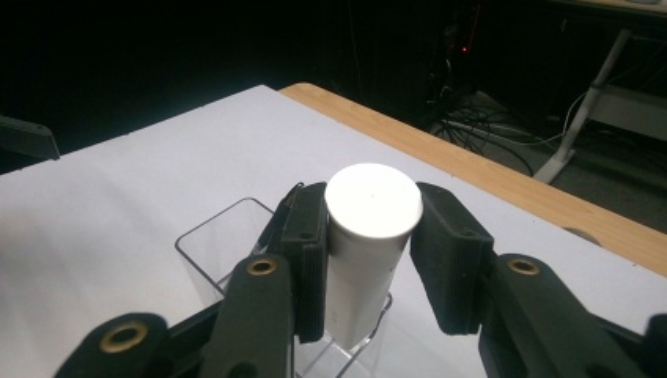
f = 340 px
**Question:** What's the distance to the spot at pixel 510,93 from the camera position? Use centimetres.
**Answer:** It's roughly 183.0 centimetres from the lens.

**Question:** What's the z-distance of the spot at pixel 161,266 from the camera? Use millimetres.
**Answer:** Depth: 325 millimetres.

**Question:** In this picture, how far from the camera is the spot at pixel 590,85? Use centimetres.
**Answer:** 136.9 centimetres, roughly.

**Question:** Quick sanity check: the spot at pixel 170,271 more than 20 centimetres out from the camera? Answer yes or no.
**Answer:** yes

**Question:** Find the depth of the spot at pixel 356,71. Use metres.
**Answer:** The depth is 1.589 metres.

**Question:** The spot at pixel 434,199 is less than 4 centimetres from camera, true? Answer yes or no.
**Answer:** no

